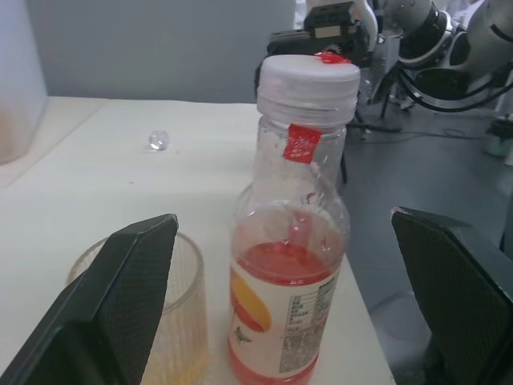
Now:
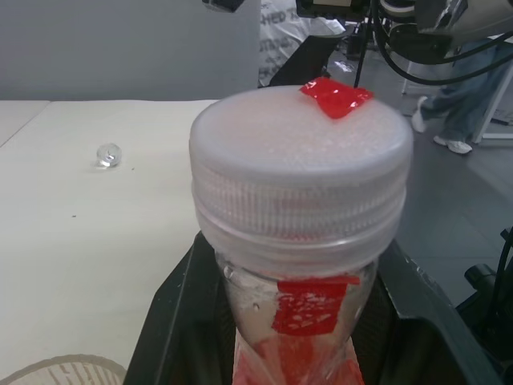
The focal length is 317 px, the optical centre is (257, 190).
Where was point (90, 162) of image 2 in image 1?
[143, 145]
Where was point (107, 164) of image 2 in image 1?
[157, 148]
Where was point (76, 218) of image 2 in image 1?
[134, 184]
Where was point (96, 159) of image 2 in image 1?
[148, 143]
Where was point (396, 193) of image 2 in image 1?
[345, 96]
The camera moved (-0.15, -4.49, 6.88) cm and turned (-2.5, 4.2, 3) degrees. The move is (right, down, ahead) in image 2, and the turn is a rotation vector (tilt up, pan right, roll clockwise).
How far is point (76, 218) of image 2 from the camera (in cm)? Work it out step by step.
Match in image 1: (134, 184)
Lens distortion: small
With the camera's turn undone = (134, 184) rotated by (2.5, -4.2, -3) degrees = (106, 177)
Disparity in y = 177 - 218 = -41 px
Pixels from centre = 177 - 190 = -13 px
Depth = (focal length * move down - pixels from centre * move ahead) / disparity = (317 * (-4.49) - (-13) * 6.88) / (-41) = (-1423.33 - (-89.44)) / (-41) = -1333.89 / (-41) = 32.5 cm
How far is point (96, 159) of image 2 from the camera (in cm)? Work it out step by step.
Match in image 1: (148, 143)
Lens distortion: small
With the camera's turn undone = (148, 143) rotated by (2.5, -4.2, -3) degrees = (118, 134)
Disparity in y = 134 - 159 = -25 px
Pixels from centre = 134 - 190 = -56 px
Depth = (focal length * move down - pixels from centre * move ahead) / disparity = (317 * (-4.49) - (-56) * 6.88) / (-25) = (-1423.33 - (-385.28)) / (-25) = -1038.05 / (-25) = 41.5 cm
